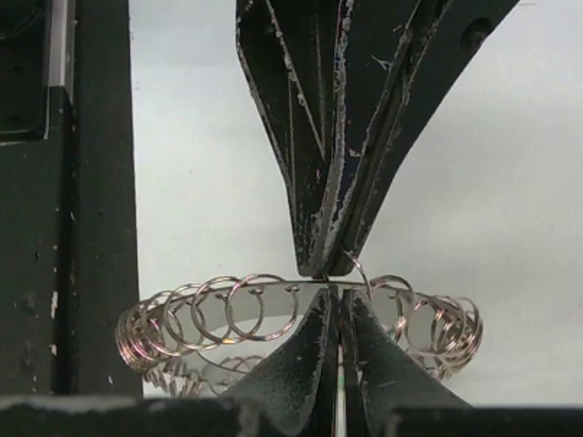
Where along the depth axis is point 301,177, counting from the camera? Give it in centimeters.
17.0 centimeters
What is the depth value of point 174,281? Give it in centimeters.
32.0 centimeters
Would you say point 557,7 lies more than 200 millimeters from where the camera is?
yes
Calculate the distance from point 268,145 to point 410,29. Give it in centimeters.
24.2 centimeters
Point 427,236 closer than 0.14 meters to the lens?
no
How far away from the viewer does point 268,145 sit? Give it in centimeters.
36.9 centimeters
